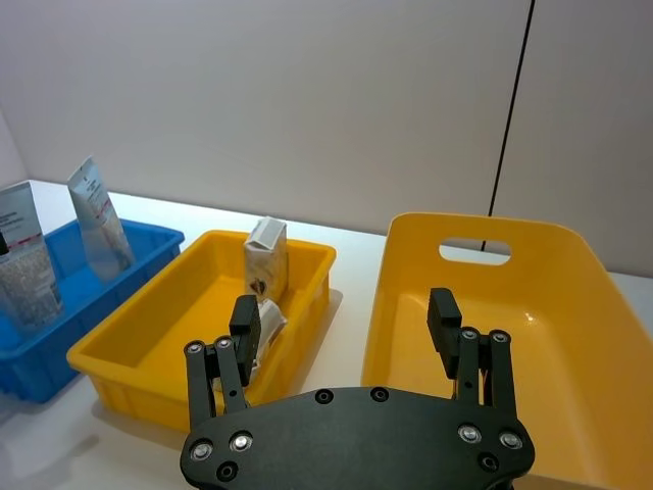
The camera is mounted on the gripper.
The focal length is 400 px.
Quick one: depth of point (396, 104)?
Around 56.3cm.
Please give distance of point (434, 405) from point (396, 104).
Around 51.5cm.
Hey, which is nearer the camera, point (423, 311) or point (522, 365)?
Point (522, 365).
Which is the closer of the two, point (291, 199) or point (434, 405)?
Point (434, 405).
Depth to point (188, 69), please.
Around 63.3cm.
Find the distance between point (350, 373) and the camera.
Around 42.2cm.
